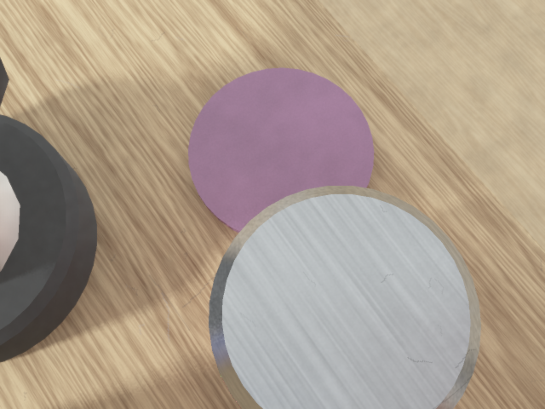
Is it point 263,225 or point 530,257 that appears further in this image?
point 530,257

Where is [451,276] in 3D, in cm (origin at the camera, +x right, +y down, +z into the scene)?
(4.8, 1.9, 16.9)

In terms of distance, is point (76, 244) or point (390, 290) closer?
point (390, 290)

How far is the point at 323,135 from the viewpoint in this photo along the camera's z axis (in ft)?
0.974

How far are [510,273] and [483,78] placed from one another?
109.8 cm

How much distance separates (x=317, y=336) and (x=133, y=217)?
149mm

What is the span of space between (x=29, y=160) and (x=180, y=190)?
0.222 feet

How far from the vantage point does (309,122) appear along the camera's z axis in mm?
299

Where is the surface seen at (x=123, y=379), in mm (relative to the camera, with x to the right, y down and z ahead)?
(-64, 75, 268)

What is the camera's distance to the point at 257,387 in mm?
161

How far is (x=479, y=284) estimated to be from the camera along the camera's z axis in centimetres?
27.9

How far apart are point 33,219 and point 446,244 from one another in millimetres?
166

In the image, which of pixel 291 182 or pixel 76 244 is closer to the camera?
pixel 76 244

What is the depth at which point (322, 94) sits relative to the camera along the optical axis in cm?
30.3

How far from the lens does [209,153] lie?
294mm

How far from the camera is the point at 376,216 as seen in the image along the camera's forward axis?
17.4 cm

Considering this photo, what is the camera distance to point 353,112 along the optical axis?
0.300 metres
